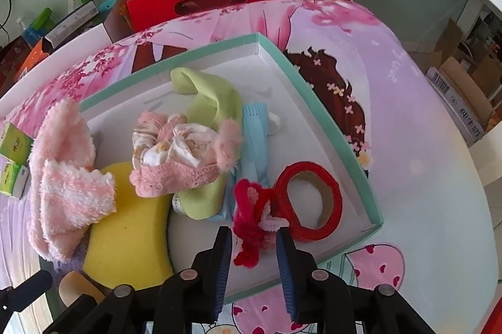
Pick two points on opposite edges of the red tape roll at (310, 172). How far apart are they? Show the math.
Real size ≈ 5.7 cm
Edges: (283, 170), (332, 232)
Size in pixels = √((332 - 283)² + (232 - 170)²) = 79 px
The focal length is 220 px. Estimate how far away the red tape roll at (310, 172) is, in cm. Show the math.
Distance from the camera = focal length · real size / size in pixels = 220 · 5.7 / 79 = 15.9 cm
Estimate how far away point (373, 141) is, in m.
0.187
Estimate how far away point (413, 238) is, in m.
0.152
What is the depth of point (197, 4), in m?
0.339
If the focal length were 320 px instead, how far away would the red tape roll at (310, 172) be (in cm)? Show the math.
Distance from the camera = focal length · real size / size in pixels = 320 · 5.7 / 79 = 23.1 cm
